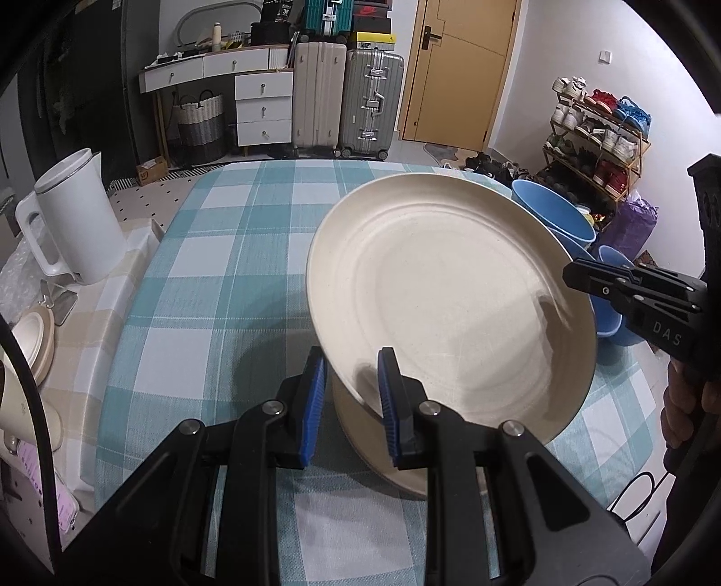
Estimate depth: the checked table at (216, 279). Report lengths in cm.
Somewhere near 35.5 centimeters.

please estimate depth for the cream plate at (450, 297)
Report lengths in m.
Looks like 0.169 meters.

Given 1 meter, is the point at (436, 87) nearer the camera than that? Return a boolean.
False

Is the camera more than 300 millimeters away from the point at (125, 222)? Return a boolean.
True

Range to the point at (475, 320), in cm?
Its depth is about 16.1 centimeters.

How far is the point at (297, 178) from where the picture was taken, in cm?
Around 58.3 centimeters.

